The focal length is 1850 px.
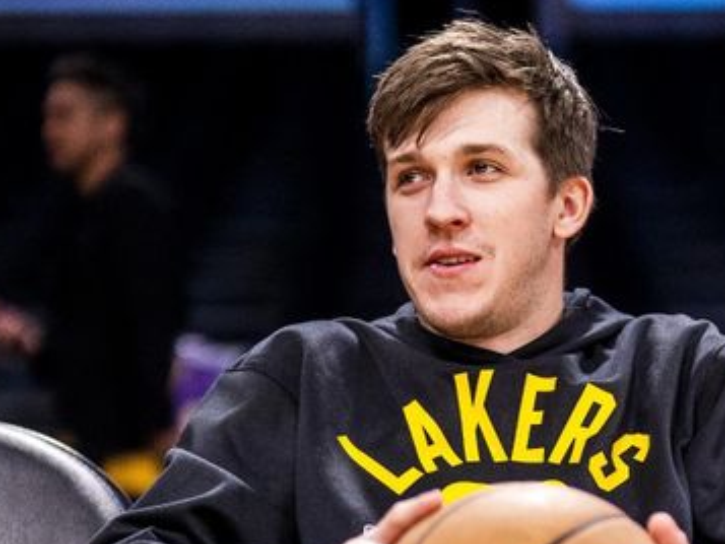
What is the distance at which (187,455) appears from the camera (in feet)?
6.45

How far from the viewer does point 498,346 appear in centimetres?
206

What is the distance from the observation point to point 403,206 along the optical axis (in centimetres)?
202

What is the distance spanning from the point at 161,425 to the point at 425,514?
2.68 m

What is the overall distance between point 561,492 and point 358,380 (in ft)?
1.57

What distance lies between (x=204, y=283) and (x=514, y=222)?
6238 mm

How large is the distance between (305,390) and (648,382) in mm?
373

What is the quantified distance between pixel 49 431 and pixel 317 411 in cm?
470

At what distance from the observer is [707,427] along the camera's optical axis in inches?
76.8

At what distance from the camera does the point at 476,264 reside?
2.00 metres

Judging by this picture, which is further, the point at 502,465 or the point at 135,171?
the point at 135,171

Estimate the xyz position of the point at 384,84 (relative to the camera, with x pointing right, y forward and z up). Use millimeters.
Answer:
(25, 2070, 211)

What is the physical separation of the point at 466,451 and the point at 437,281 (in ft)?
0.63

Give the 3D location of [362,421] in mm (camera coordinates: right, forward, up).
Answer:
(0, 1997, -160)

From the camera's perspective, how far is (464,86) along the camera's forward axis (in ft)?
6.64

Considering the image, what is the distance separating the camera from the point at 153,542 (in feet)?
6.12

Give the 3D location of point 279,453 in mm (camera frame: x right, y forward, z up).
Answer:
(-89, 1999, -195)

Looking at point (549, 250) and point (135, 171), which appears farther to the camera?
point (135, 171)

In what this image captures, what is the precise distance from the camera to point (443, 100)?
202cm

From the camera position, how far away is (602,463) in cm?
191
